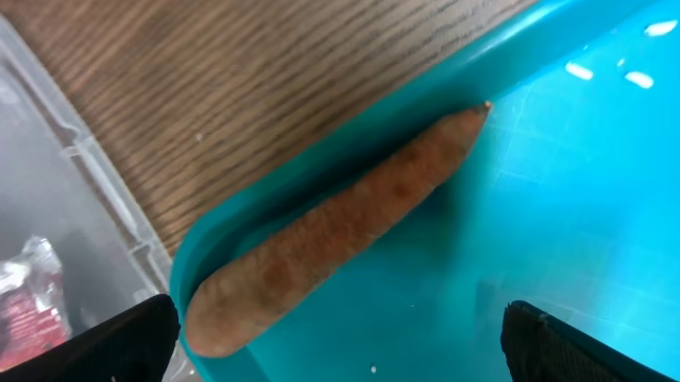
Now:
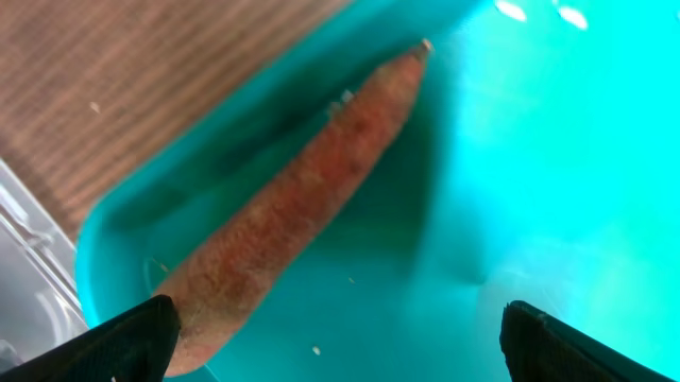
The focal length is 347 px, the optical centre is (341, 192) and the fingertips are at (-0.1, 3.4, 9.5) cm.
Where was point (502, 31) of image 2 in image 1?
[566, 88]
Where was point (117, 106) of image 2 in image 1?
[217, 137]
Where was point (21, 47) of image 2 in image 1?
[147, 86]
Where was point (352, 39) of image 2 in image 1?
[430, 95]
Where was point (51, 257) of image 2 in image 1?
[152, 261]
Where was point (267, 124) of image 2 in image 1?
[346, 160]
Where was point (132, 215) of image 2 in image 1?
[229, 229]
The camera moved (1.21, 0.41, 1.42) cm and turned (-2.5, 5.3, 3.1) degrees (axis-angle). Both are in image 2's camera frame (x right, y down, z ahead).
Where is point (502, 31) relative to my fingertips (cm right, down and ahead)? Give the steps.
Match in image 1: (566, 88)
Lens distortion: small
Corrected for the turn = (566, 88) rotated by (2.5, -5.3, -3.1) degrees = (520, 66)
Parallax in y = 66 − 31 = 35 px
Pixels from centre = 66 − 192 = -126 px
Depth = (focal length × move down − pixels from centre × move ahead) / parallax = (347 × 0.41 − (-126) × 1.42) / 35 = (142.27 − (-178.92)) / 35 = 321.19 / 35 = 9.2 cm
Right of the camera = (x − centre x) × depth / focal length = (502 − 341) × 9.2 / 347 = 4.3 cm
Down from the camera = (y − centre y) × depth / focal length = (31 − 192) × 9.2 / 347 = -4.3 cm
From the fingertips = (right, down, depth) − fingertips = (4.3, -4.3, 9.2) − (-0.1, 3.4, 9.5) = (4.4, -7.7, -0.3) cm
Between the fingers? no
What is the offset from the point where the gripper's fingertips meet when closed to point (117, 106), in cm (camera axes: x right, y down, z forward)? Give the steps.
Match in image 1: (217, 137)
Lens distortion: small
Corrected for the turn = (217, 137) rotated by (2.5, -5.3, -3.1) degrees = (175, 127)
Parallax in x = 175 − 117 = 58 px
Pixels from centre = 175 − 341 = -166 px
Depth = (focal length × move right − pixels from centre × move ahead) / parallax = (347 × 1.21 − (-166) × 1.42) / 58 = (419.87 − (-235.72)) / 58 = 655.59 / 58 = 11.3 cm
Right of the camera = (x − centre x) × depth / focal length = (117 − 341) × 11.3 / 347 = -7.3 cm
Down from the camera = (y − centre y) × depth / focal length = (106 − 192) × 11.3 / 347 = -2.8 cm
From the fingertips = (right, down, depth) − fingertips = (-7.3, -2.8, 11.3) − (-0.1, 3.4, 9.5) = (-7.2, -6.2, 1.8) cm
Between the fingers? no
